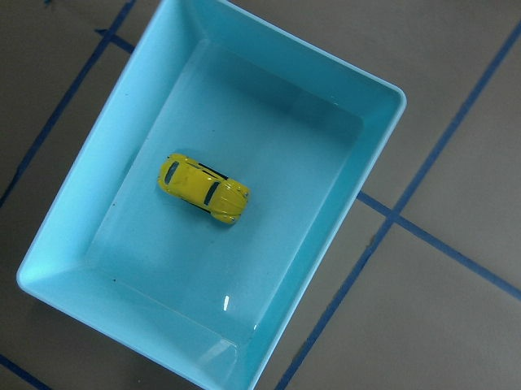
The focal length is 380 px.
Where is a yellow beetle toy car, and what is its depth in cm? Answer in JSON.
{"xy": [203, 189], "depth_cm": 41.1}
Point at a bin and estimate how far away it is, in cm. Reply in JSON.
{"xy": [326, 195], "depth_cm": 43.4}
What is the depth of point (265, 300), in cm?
43.9
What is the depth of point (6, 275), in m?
0.46
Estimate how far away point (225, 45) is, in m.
0.43
